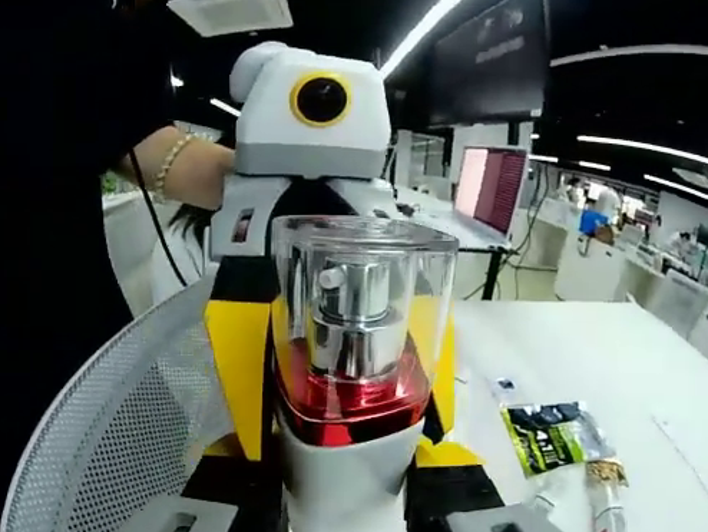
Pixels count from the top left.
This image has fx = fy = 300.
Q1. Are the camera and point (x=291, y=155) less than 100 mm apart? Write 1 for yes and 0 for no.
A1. 0

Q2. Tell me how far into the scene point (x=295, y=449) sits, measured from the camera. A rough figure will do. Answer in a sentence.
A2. I'd estimate 65 mm.

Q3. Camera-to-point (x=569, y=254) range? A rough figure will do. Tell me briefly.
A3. Somewhere near 2486 mm.

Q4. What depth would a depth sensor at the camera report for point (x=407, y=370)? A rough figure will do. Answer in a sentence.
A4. I'd say 65 mm.

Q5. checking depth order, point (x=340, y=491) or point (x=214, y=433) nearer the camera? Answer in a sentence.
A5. Point (x=340, y=491) is in front.

